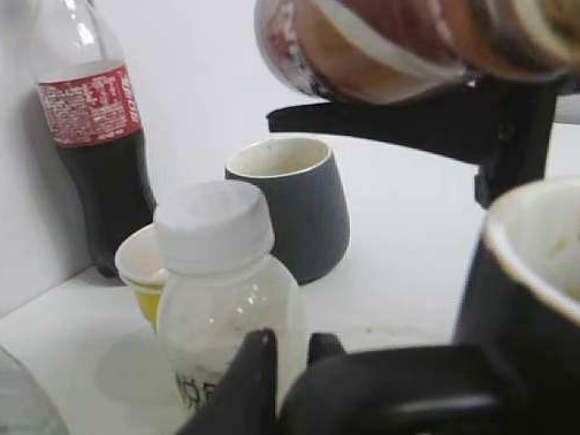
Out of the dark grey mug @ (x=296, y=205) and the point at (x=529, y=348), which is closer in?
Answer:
The point at (x=529, y=348).
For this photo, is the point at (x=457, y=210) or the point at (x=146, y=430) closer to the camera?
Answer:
The point at (x=146, y=430).
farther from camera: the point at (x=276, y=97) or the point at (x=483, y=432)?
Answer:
The point at (x=276, y=97).
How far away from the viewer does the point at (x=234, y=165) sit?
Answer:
41.1 cm.
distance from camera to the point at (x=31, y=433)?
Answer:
14.8 cm.
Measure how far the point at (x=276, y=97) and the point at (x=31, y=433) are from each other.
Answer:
55.2 cm.
